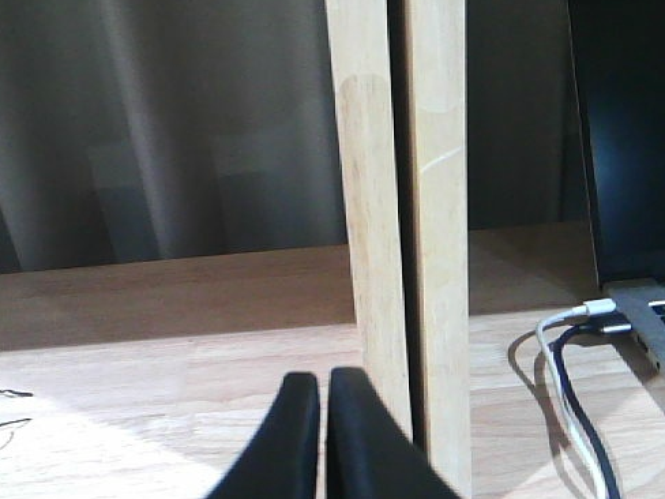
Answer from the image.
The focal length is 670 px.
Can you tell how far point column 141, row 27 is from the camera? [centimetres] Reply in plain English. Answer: Measured from the camera, point column 141, row 27 is 57.6 centimeters away.
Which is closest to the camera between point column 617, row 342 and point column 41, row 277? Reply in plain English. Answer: Of point column 617, row 342 and point column 41, row 277, the lower depth value goes to point column 617, row 342.
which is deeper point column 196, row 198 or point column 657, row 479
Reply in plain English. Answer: Seen from the camera, of point column 196, row 198 and point column 657, row 479 the further one is point column 196, row 198.
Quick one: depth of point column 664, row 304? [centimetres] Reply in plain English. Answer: By my estimate, point column 664, row 304 is 41.4 centimeters from the camera.
